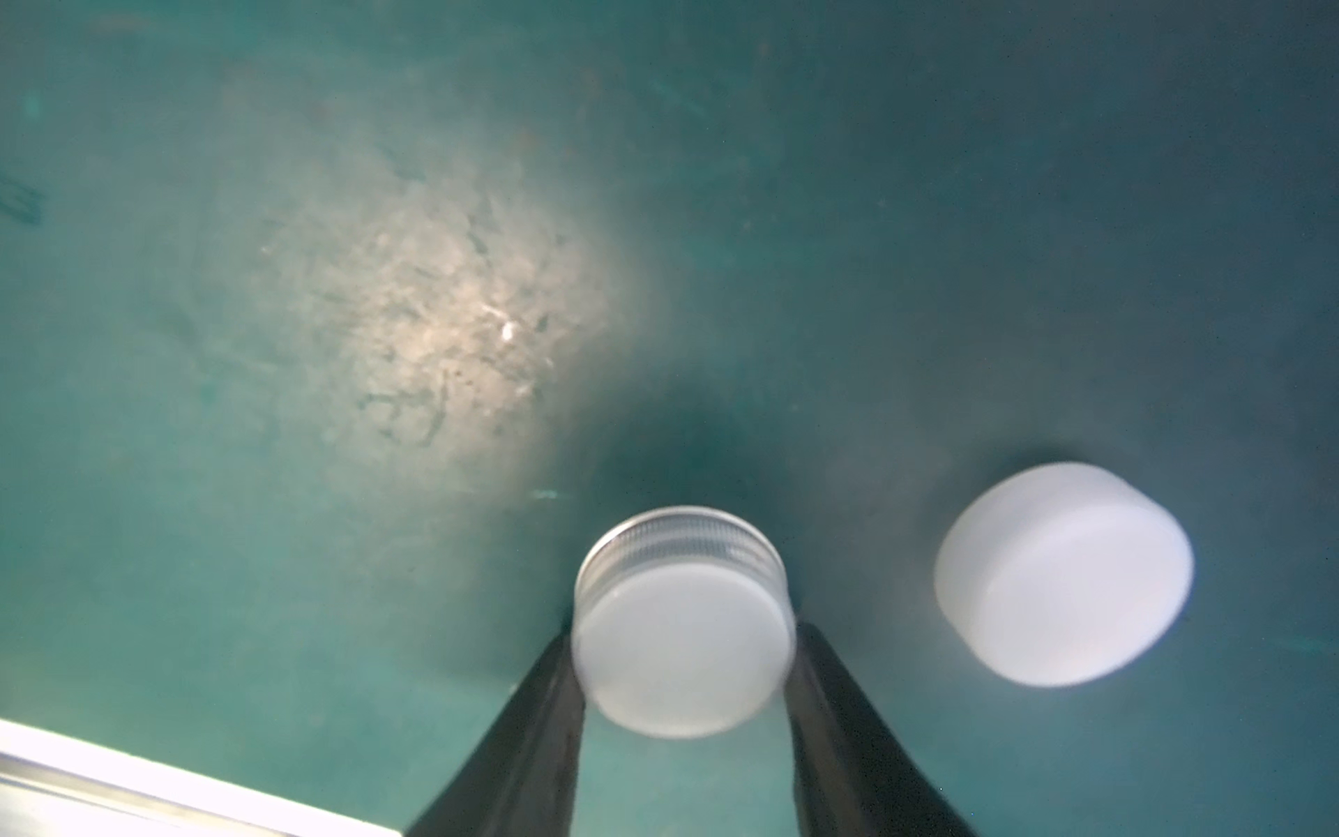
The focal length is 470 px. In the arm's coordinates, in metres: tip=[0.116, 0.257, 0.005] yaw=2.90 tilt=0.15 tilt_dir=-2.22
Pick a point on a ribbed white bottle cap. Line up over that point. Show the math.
Ribbed white bottle cap: pixel (683, 637)
Spot straight below the gripper: (673, 659)
Error right in the image ≈ 0.001 m
Error up in the image ≈ 0.017 m
Image right, in the arm's axes = (cos(yaw), sin(yaw)) = (cos(2.90), sin(2.90)) = (-0.971, 0.239)
Image up, in the arm's axes = (-sin(yaw), cos(yaw)) = (-0.239, -0.971)
Move = error right × image right + error up × image up = 0.001 × (-0.971, 0.239) + 0.017 × (-0.239, -0.971) = (-0.005, -0.016) m
New position = tip + move = (0.116, 0.257) + (-0.005, -0.016) = (0.111, 0.241) m
Distance to move = √((-0.005)² + (-0.016)²) = 0.017 m
Lined up to begin with (within 0.02 m)? 0.017 < 0.02, so yes
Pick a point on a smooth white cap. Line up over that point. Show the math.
Smooth white cap: pixel (1062, 572)
Spot straight below the gripper: (673, 659)
Error right in the image ≈ 0.063 m
Error up in the image ≈ 0.029 m
Image right, in the arm's axes = (cos(yaw), sin(yaw)) = (cos(2.90), sin(2.90)) = (-0.971, 0.239)
Image up, in the arm's axes = (-sin(yaw), cos(yaw)) = (-0.239, -0.971)
Move = error right × image right + error up × image up = 0.063 × (-0.971, 0.239) + 0.029 × (-0.239, -0.971) = (-0.068, -0.013) m
New position = tip + move = (0.116, 0.257) + (-0.068, -0.013) = (0.048, 0.244) m
Distance to move = √((-0.068)² + (-0.013)²) = 0.069 m
Lined up to begin with (within 0.02 m)? 0.069 ≥ 0.02, so no
